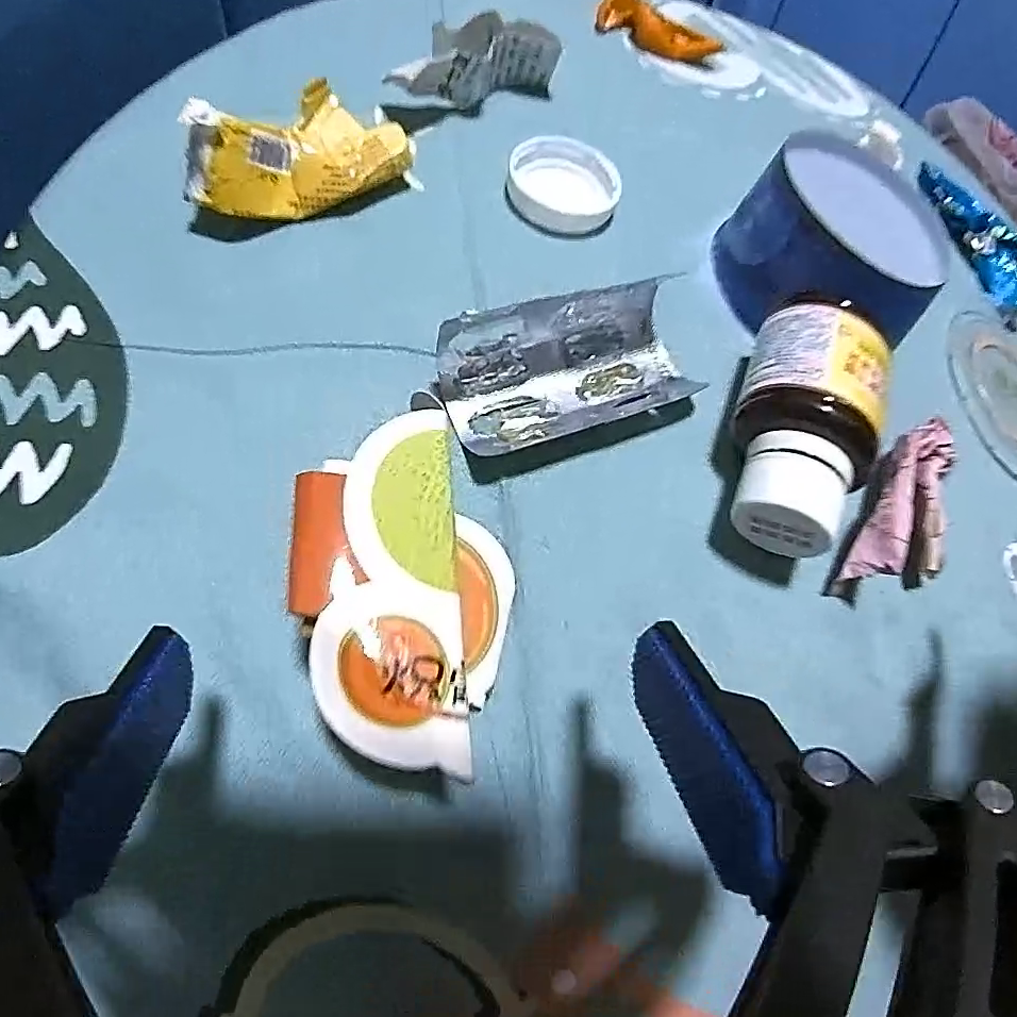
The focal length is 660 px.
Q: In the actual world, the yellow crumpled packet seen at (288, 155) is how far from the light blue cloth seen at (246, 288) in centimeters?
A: 4.9 cm
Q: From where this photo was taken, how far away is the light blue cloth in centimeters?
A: 19.8 cm
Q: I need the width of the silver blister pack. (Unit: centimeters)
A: 3.8 cm
